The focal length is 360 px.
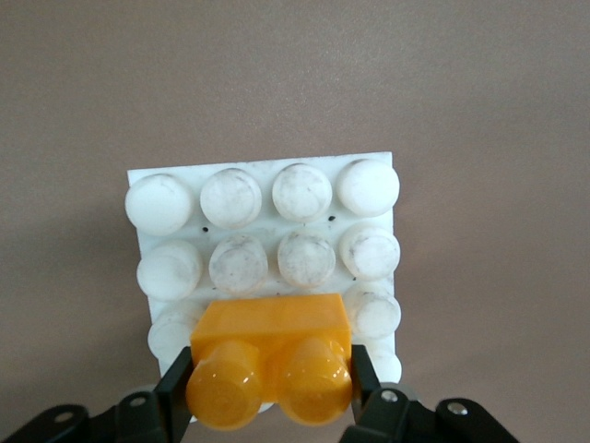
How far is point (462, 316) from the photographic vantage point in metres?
0.206

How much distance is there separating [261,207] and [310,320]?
0.181 feet

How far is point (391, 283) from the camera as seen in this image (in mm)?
185

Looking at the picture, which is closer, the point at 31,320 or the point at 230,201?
the point at 230,201

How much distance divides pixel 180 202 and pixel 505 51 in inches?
6.99

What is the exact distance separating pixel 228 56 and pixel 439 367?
206 mm

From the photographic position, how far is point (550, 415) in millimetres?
227

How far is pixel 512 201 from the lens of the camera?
19.5 centimetres

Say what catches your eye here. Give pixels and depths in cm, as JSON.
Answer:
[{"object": "block", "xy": [269, 363], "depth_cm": 13.5}]

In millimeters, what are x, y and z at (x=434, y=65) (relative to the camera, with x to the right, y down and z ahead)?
(68, -80, 177)

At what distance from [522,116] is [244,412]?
19.4cm

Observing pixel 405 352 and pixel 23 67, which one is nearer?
pixel 23 67

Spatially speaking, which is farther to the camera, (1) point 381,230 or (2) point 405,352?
(2) point 405,352

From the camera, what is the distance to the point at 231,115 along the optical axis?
0.565ft

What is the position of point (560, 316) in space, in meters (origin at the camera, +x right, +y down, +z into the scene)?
(0.158, 0.055, 0.213)

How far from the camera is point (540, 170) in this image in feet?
0.636

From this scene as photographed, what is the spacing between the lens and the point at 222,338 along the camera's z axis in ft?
0.446

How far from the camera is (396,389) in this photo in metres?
0.115
